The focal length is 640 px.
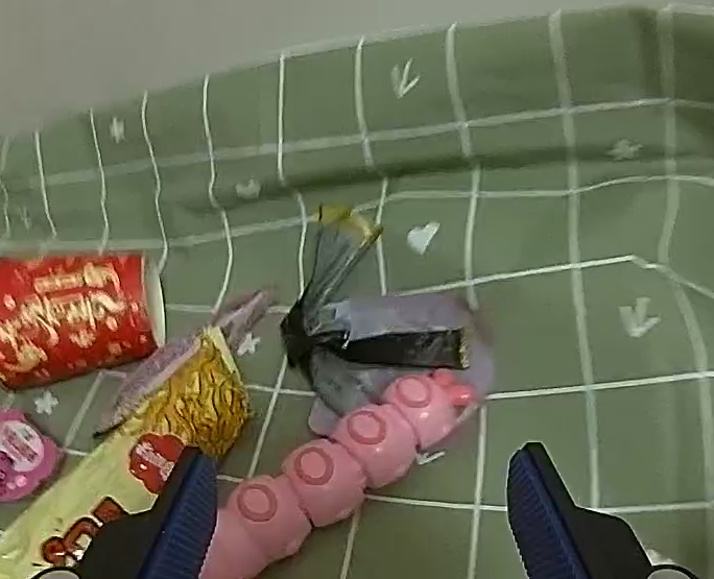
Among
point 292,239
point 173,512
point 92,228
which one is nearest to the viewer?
point 173,512

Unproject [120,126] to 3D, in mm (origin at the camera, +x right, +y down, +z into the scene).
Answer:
(-146, -101, 371)

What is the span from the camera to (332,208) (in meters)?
0.325

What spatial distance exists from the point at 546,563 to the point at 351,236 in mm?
240

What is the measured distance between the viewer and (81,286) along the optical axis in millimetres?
281

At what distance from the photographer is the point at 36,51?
0.362 m

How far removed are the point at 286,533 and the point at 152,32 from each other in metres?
0.281

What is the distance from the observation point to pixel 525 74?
0.259 m

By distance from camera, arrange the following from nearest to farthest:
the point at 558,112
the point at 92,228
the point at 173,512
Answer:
the point at 173,512 < the point at 558,112 < the point at 92,228

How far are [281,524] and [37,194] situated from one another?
1.008 feet

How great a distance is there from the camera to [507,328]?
0.264 meters

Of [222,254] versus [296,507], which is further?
[222,254]

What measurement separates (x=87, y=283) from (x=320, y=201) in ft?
0.405

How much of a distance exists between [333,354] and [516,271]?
0.089 meters

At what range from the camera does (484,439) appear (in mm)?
259

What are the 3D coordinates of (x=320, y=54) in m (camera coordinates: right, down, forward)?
(-0.018, -0.116, 0.303)

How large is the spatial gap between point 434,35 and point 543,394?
162mm

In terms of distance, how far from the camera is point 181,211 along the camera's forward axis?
36.6 centimetres

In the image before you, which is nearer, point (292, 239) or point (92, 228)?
point (292, 239)

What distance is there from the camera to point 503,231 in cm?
27.7

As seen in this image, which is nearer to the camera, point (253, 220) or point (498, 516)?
point (498, 516)

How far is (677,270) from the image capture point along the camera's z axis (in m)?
0.244

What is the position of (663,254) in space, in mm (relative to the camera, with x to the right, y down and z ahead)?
(127, -15, 246)
